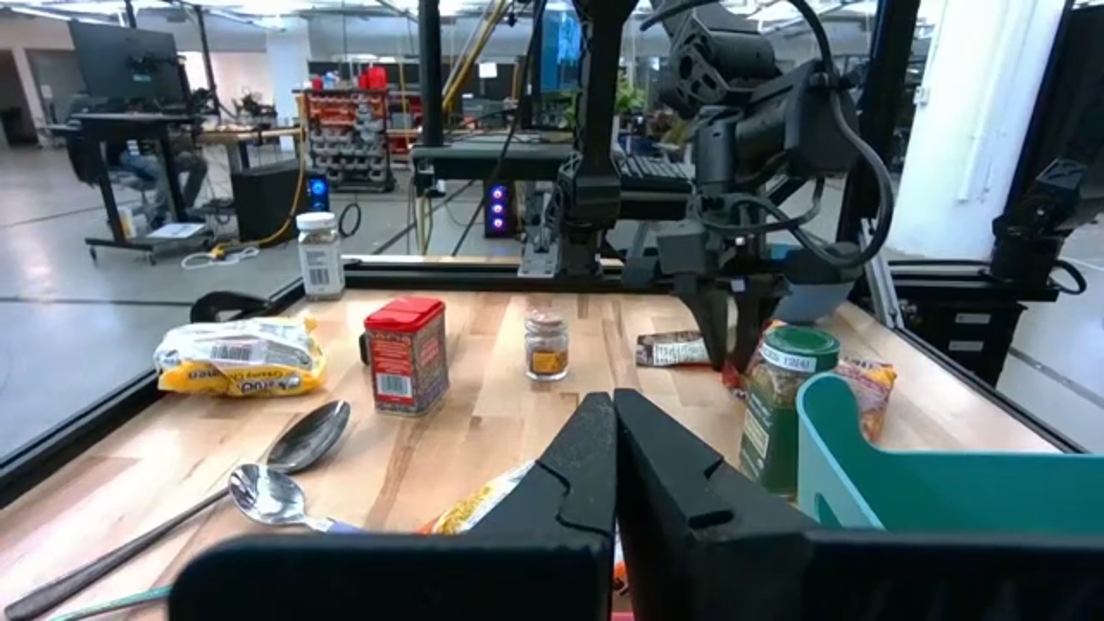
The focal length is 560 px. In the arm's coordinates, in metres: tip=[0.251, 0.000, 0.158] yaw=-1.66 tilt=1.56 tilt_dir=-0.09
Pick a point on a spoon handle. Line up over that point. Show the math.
Spoon handle: at (47, 595)
Going straight down, the gripper lands: below the image
Error right in the image ≈ -0.273 m
Error up in the image ≈ 0.120 m
Image right, in the arm's axes = (cos(yaw), sin(yaw)) = (cos(-1.66), sin(-1.66)) = (-0.089, -0.996)
Image up, in the arm's axes = (-sin(yaw), cos(yaw)) = (0.996, -0.089)
Move = error right · image right + error up · image up = -0.273 · (-0.089, -0.996) + 0.120 · (0.996, -0.089) = (0.144, 0.261) m
Target = tip + move = (0.251, 0.000) + (0.144, 0.261) = (0.395, 0.261) m
Length of the move = √(0.144² + 0.261²) = 0.298 m
Already lined up (within 0.02 m)? 0.298 ≥ 0.02, so no
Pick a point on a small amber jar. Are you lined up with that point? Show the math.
Small amber jar: at (545, 326)
Going straight down, the gripper lands: below the image
Error right in the image ≈ -0.021 m
Error up in the image ≈ 0.376 m
Image right, in the arm's axes = (cos(yaw), sin(yaw)) = (cos(-1.66), sin(-1.66)) = (-0.089, -0.996)
Image up, in the arm's axes = (-sin(yaw), cos(yaw)) = (0.996, -0.089)
Move = error right · image right + error up · image up = -0.021 · (-0.089, -0.996) + 0.376 · (0.996, -0.089) = (0.376, -0.013) m
Target = tip + move = (0.251, 0.000) + (0.376, -0.013) = (0.627, -0.013) m
Length of the move = √(0.376² + (-0.013)²) = 0.376 m
Lined up (within 0.02 m)? 0.376 ≥ 0.02, so no
